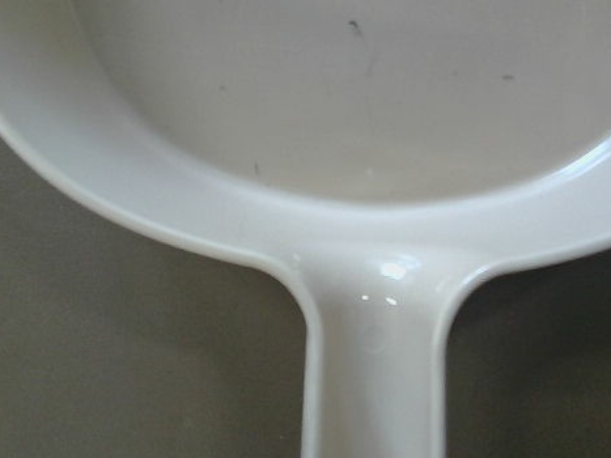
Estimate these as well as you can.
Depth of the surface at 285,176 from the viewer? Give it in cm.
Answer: 19
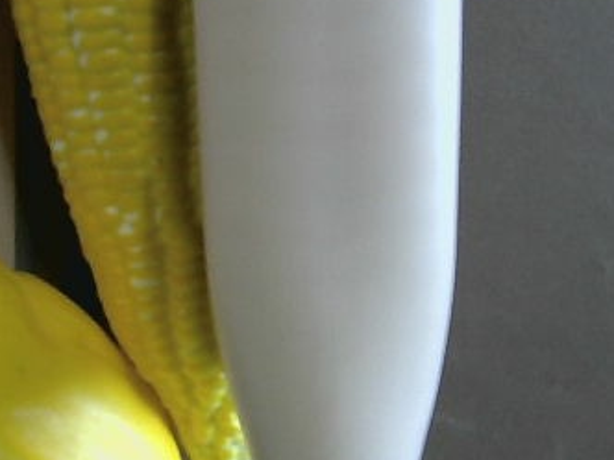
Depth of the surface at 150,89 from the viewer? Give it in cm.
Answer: 13
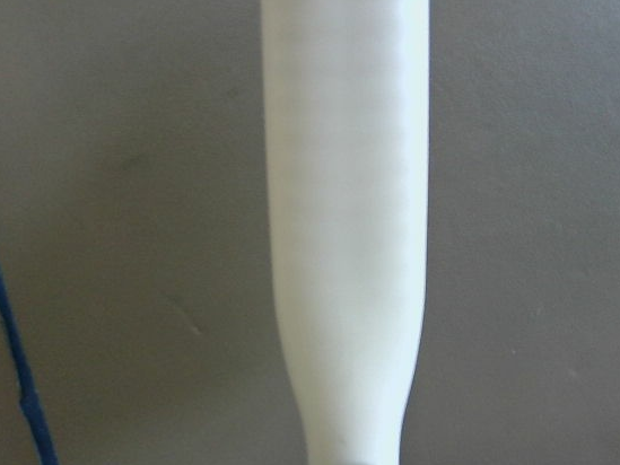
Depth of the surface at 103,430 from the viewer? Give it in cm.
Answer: 22
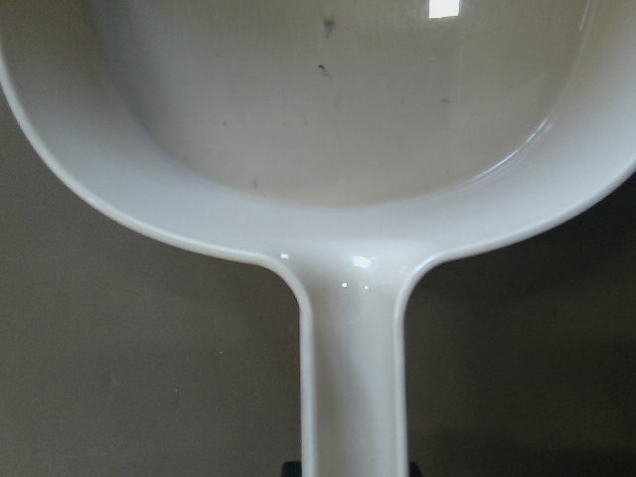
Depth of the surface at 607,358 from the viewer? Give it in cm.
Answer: 22
